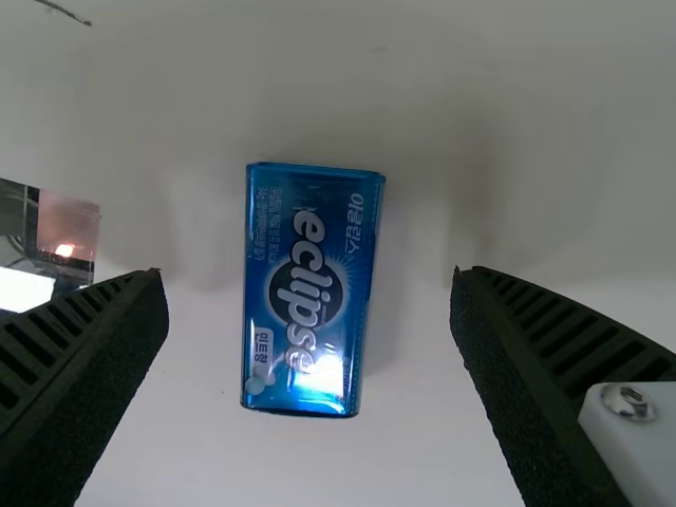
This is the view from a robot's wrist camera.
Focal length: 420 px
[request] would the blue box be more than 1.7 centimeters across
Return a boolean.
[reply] True
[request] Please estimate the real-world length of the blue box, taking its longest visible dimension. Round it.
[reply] 8 centimeters
